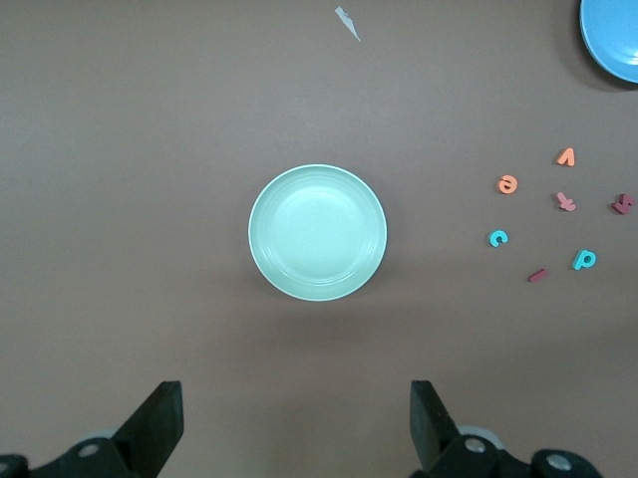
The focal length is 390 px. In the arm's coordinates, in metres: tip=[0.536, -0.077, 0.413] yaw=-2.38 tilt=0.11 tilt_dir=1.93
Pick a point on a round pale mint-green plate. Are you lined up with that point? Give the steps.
Round pale mint-green plate: pixel (317, 229)
Where the gripper would land: (327, 232)
Error right in the picture ~ -0.014 m
Error up in the picture ~ 0.005 m
Picture right, in the arm's axes = (cos(yaw), sin(yaw)) = (cos(-2.38), sin(-2.38)) = (-0.724, -0.690)
Picture up, in the arm's axes = (-sin(yaw), cos(yaw)) = (0.690, -0.724)
Move = error right * picture right + error up * picture up = -0.014 * (-0.724, -0.690) + 0.005 * (0.690, -0.724) = (0.014, 0.006) m
New position = tip + move = (0.536, -0.077) + (0.014, 0.006) = (0.550, -0.071) m
Distance to move = sqrt(0.014**2 + 0.006**2) = 0.015 m
Lined up (within 0.02 m)? 0.015 < 0.02, so yes
